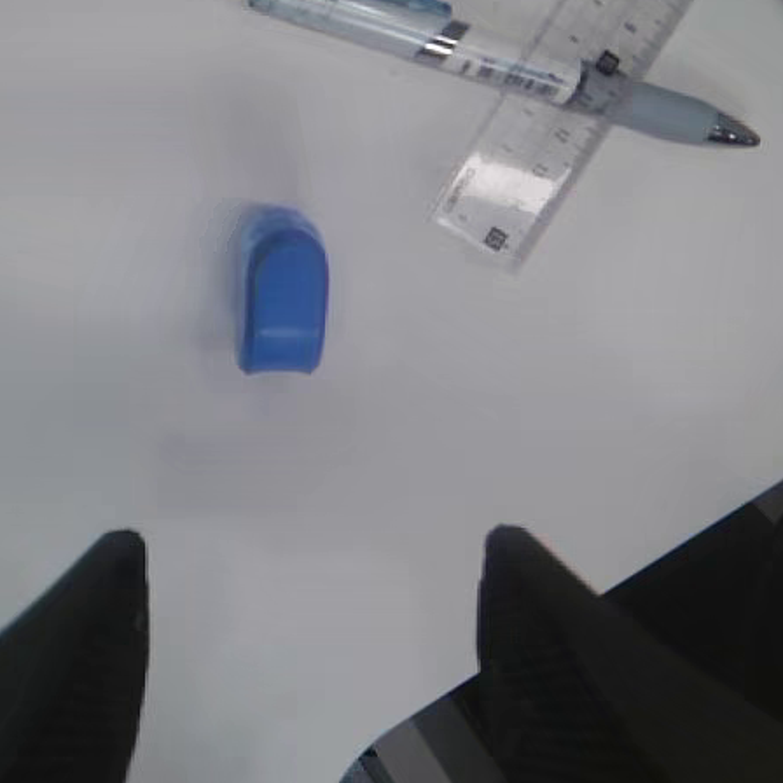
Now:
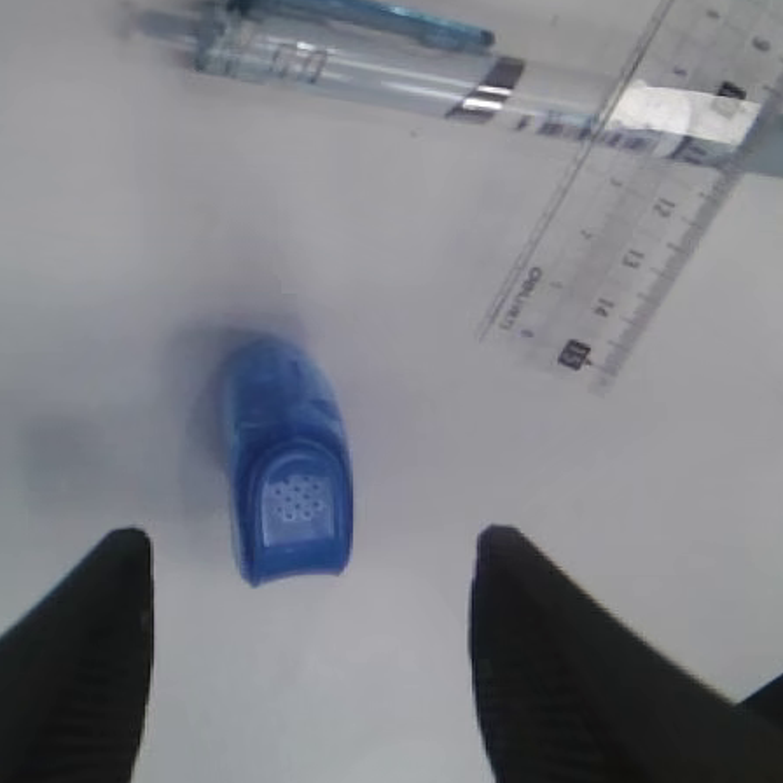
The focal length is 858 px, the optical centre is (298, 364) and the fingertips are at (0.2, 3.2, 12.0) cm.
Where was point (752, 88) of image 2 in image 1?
[624, 56]
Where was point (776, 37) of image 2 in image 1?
[641, 24]
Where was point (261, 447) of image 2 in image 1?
[266, 246]
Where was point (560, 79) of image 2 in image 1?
[492, 38]
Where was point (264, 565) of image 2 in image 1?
[257, 354]
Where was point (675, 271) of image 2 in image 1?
[570, 184]
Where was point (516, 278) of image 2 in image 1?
[455, 175]
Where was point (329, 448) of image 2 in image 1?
[314, 249]
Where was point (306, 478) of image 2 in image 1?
[295, 269]
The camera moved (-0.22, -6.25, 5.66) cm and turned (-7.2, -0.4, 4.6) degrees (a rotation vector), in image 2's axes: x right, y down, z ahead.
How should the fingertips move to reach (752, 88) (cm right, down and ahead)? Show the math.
In image 1: (624, 56)
Lens distortion: small
With the camera's turn undone = (624, 56) rotated by (7.2, 0.4, -4.6) degrees = (618, -101)
Shift in y = -101 - 88 = -189 px
Pixels from centre = -101 - 364 = -465 px
Depth = (focal length * move down - pixels from centre * move ahead) / shift = (858 * (-6.25) - (-465) * 5.66) / (-189) = (-5362.5 - (-2631.9)) / (-189) = -2730.6 / (-189) = 14.4 cm
Right of the camera = (x - centre x) * depth / focal length = (752 - 298) * 14.4 / 858 = 7.6 cm
Down from the camera = (y - centre y) * depth / focal length = (88 - 364) * 14.4 / 858 = -4.6 cm
From the fingertips = (right, down, depth) - fingertips = (7.6, -4.6, 14.4) - (0.2, 3.2, 12.0) = (7.4, -7.8, 2.4) cm
Between the fingers? no
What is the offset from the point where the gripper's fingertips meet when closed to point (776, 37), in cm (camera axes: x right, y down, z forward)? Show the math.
In image 1: (641, 24)
Lens distortion: small
With the camera's turn undone = (641, 24) rotated by (7.2, 0.4, -4.6) degrees = (635, -138)
Shift in y = -138 - 37 = -175 px
Pixels from centre = -138 - 364 = -502 px
Depth = (focal length * move down - pixels from centre * move ahead) / shift = (858 * (-6.25) - (-502) * 5.66) / (-175) = (-5362.5 - (-2841.32)) / (-175) = -2521.18 / (-175) = 14.4 cm
Right of the camera: about 7.9 cm
Down from the camera: about -5.4 cm
From the fingertips = (right, down, depth) - fingertips = (7.9, -5.4, 14.4) - (0.2, 3.2, 12.0) = (7.7, -8.6, 2.4) cm
Between the fingers? no
